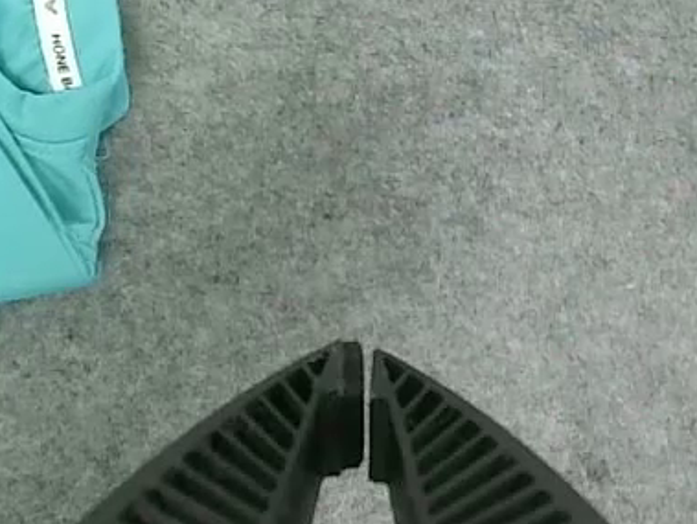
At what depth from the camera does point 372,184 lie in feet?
1.213

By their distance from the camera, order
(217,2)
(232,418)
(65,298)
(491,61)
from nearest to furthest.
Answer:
(232,418) → (65,298) → (217,2) → (491,61)

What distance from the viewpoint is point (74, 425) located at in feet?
1.004

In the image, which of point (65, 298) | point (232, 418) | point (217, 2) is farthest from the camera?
point (217, 2)

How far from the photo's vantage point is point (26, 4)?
0.305 metres

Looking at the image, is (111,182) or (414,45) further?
(414,45)

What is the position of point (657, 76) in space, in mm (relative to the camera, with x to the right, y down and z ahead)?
(173, -104, 449)

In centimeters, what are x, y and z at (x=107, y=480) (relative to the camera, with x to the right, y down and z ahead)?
(-8.5, 7.7, 30.7)

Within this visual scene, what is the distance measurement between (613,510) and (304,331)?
173 millimetres

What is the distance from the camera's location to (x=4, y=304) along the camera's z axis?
1.004ft

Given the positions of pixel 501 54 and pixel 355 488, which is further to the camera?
pixel 501 54

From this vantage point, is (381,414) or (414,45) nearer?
(381,414)

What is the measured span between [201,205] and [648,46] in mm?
272

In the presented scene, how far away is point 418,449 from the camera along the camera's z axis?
110mm

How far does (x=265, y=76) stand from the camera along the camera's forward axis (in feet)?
1.181

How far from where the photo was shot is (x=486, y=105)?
401mm

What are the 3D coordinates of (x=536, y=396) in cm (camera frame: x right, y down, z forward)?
(8.7, 6.2, 38.1)

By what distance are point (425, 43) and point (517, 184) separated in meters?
0.082

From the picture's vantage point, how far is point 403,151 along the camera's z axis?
37.9 centimetres

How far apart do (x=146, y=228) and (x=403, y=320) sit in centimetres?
11.4

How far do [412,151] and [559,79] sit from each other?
0.100 metres

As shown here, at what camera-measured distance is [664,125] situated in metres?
0.445

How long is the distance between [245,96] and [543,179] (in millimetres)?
153
